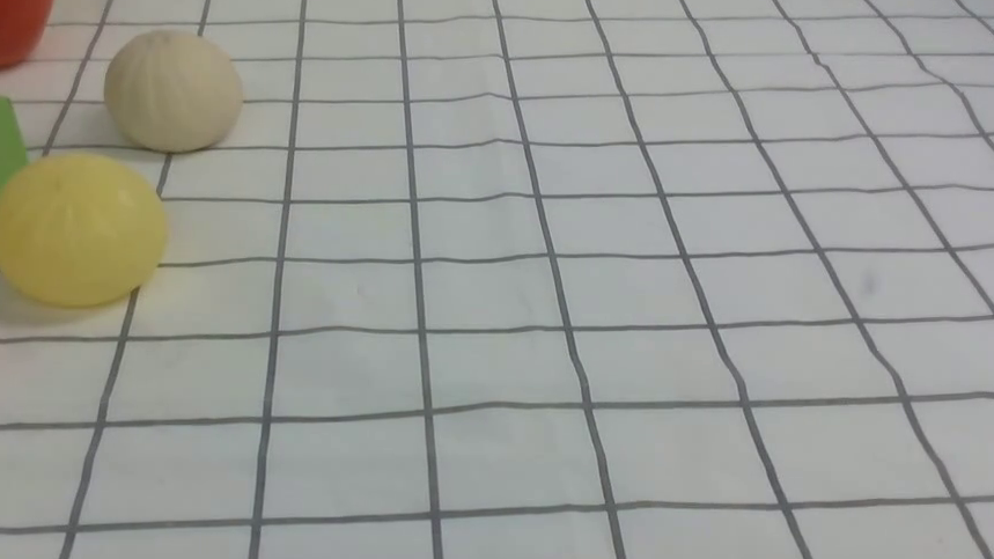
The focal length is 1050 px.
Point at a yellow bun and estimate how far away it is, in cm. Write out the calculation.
Location: (76, 225)
Edge pixels: (78, 154), (78, 306)
Size in the image = 306 − 154 = 152 px
Physical size ≈ 4.8 cm
Depth = focal length × physical size / size in the image = 1050 × 4.8 / 152 = 33.2 cm
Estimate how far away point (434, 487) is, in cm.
28.9
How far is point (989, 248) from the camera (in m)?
0.38
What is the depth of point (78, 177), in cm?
33.1
